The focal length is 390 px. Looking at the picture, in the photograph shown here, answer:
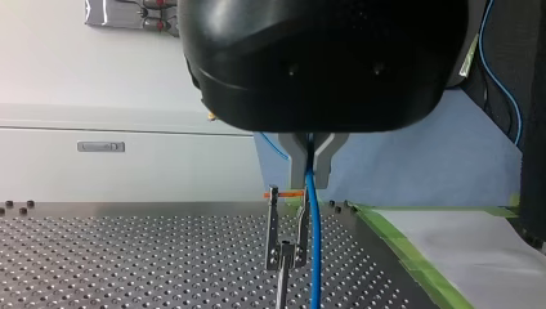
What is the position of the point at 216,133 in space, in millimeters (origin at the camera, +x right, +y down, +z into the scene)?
(-171, -94, 1102)

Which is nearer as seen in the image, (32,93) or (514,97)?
(514,97)

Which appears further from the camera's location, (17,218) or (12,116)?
(12,116)

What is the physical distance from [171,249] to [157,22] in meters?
0.893

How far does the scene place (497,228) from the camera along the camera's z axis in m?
0.699

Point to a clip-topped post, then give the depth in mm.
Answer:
[282, 252], 284 mm

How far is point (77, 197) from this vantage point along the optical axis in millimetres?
1072

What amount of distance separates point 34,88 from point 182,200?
58.4 cm

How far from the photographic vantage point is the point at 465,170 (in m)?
0.949

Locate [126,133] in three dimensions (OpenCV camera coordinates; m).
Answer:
(-0.405, -0.090, 1.056)

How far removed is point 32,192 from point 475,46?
4.254 ft

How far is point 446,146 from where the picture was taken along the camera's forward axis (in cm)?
101.3

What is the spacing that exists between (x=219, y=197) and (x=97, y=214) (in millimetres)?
562

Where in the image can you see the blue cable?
(314, 256)

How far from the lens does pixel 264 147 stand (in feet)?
3.376

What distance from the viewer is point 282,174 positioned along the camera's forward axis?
945 mm

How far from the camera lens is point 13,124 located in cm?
99.6

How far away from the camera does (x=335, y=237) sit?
58.8 cm

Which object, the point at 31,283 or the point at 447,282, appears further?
the point at 447,282
